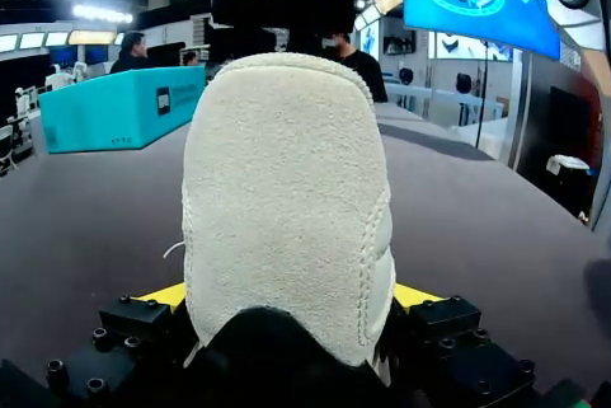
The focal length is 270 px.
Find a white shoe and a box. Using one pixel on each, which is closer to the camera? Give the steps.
White shoe: pixel (287, 191), depth ≈ 6.9 cm
Box: pixel (123, 111), depth ≈ 38.9 cm
Comparison: 6.9 < 38.9
Closer: white shoe
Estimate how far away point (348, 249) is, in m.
0.068
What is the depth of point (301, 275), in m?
0.067
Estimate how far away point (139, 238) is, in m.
0.190
